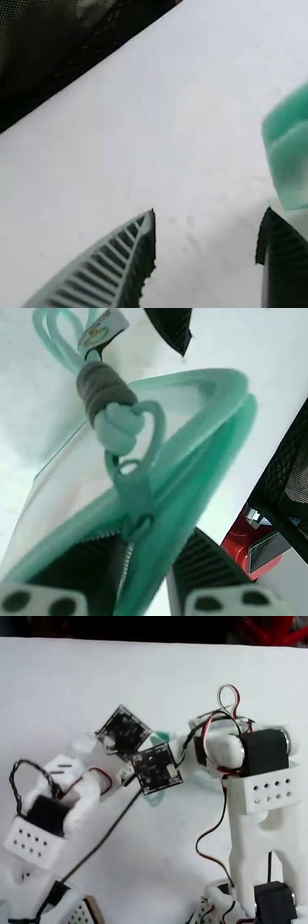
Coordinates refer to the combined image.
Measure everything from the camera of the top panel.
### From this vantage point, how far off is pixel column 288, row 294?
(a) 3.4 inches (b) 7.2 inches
a

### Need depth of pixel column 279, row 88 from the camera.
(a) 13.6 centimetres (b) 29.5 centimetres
b

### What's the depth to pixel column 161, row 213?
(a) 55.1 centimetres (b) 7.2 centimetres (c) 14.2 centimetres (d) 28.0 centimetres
d

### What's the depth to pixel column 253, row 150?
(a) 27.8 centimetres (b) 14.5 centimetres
a

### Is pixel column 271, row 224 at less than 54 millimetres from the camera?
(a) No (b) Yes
a

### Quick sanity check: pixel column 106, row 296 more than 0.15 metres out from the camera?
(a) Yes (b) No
b

